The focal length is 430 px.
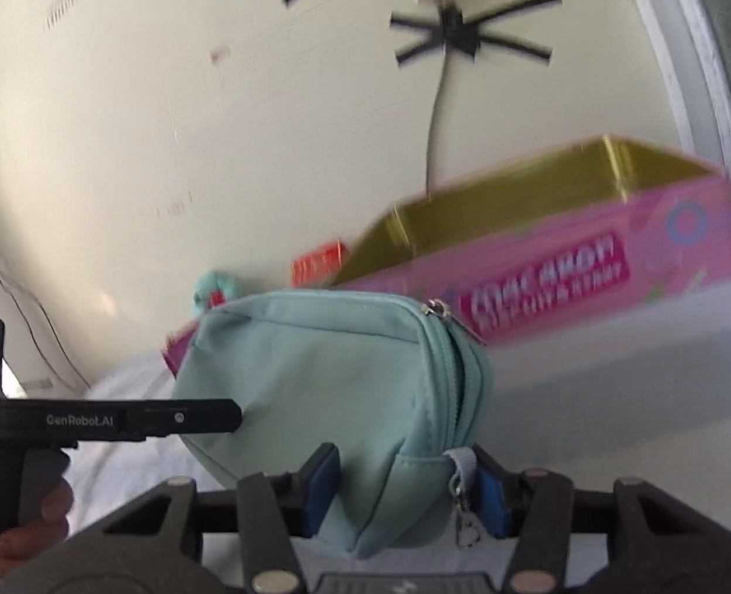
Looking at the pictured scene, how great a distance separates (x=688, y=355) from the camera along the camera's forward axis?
0.557ft

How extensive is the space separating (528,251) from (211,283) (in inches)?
21.07

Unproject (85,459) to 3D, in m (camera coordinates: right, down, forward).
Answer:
(-0.346, 0.181, 0.422)

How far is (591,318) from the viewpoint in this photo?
9.24 inches

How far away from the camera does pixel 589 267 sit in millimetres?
249

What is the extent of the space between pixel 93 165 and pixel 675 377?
858mm

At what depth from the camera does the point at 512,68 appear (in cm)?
48.3

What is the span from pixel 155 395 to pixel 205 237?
284mm

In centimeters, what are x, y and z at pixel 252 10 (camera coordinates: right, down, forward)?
(-16.8, -41.2, 50.8)

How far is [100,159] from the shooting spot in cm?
65.0

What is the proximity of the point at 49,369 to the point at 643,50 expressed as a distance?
1296 millimetres

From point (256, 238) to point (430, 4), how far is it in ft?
1.388

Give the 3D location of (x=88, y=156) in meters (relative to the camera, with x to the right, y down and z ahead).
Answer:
(-0.507, -0.272, 0.651)

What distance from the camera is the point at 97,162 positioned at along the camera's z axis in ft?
2.144

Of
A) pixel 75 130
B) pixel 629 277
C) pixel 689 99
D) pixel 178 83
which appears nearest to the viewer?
pixel 629 277

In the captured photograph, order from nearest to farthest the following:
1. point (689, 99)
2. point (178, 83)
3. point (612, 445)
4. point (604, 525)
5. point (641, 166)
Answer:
1. point (604, 525)
2. point (612, 445)
3. point (641, 166)
4. point (689, 99)
5. point (178, 83)

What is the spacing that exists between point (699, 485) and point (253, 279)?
66.0cm

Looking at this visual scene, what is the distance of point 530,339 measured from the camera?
0.247 m

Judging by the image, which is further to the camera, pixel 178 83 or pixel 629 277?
pixel 178 83

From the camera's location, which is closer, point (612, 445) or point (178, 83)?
point (612, 445)

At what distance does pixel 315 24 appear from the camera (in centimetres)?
50.6

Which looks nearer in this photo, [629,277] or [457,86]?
[629,277]

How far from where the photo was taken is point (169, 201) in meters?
0.662
